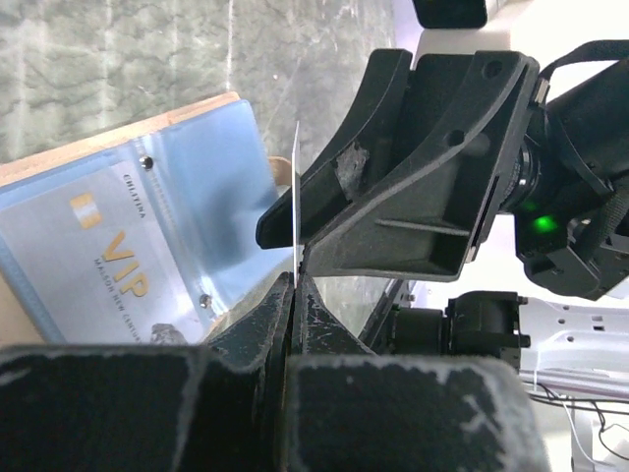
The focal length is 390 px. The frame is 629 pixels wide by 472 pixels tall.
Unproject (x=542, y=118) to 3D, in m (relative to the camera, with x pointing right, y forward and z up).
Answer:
(0.125, 0.209, 0.066)

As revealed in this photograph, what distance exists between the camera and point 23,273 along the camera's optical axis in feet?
0.378

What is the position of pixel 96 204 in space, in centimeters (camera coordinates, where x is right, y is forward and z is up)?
(-7.8, 13.7, 1.2)

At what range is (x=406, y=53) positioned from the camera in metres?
0.187

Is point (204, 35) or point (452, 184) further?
point (204, 35)

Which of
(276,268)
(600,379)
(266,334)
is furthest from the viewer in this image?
(600,379)

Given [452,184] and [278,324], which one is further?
[452,184]

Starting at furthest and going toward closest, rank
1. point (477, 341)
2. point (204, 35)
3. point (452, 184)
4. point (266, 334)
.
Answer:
1. point (477, 341)
2. point (204, 35)
3. point (452, 184)
4. point (266, 334)

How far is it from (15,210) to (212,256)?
89 mm

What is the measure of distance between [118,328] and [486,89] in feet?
0.559

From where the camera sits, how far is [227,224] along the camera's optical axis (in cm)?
20.0

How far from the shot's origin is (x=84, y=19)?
0.142 metres

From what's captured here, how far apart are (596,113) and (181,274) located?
0.734 feet

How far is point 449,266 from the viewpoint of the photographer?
180 millimetres

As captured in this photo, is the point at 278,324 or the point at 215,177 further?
the point at 215,177

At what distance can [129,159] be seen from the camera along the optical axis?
153mm

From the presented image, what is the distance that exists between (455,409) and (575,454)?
0.912 m

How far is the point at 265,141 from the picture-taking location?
250mm

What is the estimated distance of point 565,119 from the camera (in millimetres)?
209

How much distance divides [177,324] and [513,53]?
180mm

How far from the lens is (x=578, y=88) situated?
0.210m

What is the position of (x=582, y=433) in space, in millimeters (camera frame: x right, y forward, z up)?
(497, 704, -360)

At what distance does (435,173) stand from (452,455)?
0.501 ft
